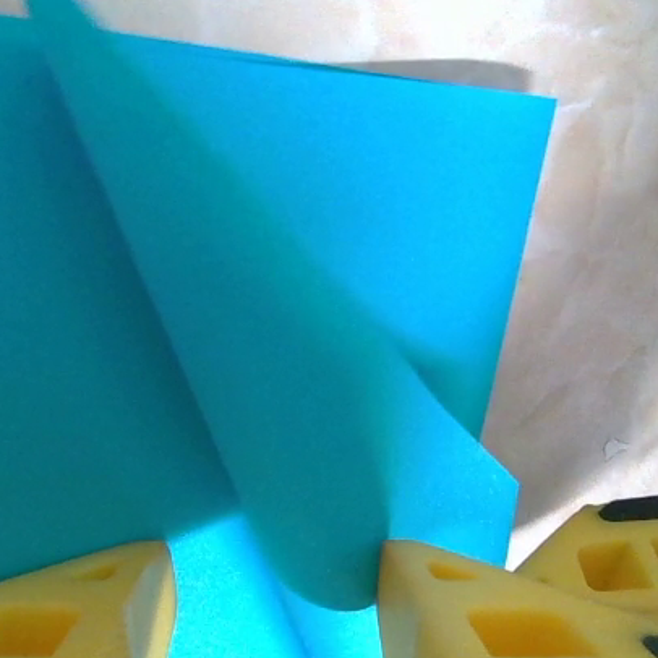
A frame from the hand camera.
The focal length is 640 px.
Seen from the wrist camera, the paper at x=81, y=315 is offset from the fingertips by 2.2 centimetres left.
